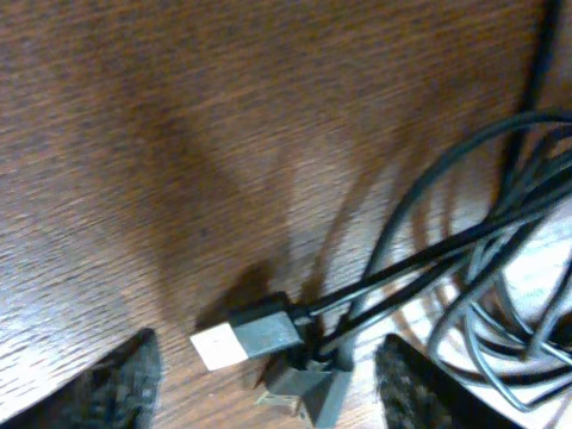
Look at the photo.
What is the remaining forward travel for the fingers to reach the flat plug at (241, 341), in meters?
0.009 m.
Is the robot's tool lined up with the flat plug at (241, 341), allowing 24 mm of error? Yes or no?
yes
